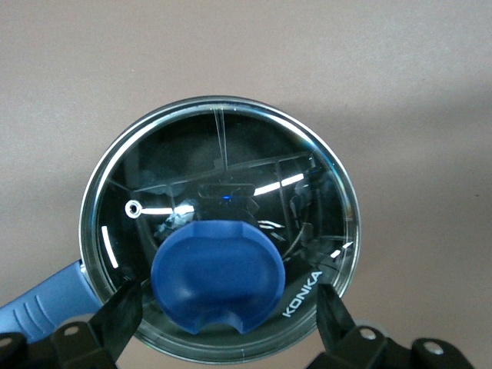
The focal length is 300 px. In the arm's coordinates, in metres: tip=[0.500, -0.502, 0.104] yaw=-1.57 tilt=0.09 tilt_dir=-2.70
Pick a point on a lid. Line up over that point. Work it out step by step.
Lid: pixel (209, 165)
Going straight down, the gripper lands at: (229, 300)
Error right in the image ≈ -0.011 m
Error up in the image ≈ 0.071 m
Image right, in the arm's axes = (cos(yaw), sin(yaw)) = (cos(-1.57), sin(-1.57)) = (0.001, -1.000)
Image up, in the arm's axes = (-sin(yaw), cos(yaw)) = (1.000, 0.001)
Move = error right × image right + error up × image up = -0.011 × (0.001, -1.000) + 0.071 × (1.000, 0.001) = (0.071, 0.011) m
New position = tip + move = (0.500, -0.502) + (0.071, 0.011) = (0.571, -0.491) m
Length of the move = √(0.071² + 0.011²) = 0.072 m
Lined up before moving (within 0.02 m)? 0.072 ≥ 0.02, so no
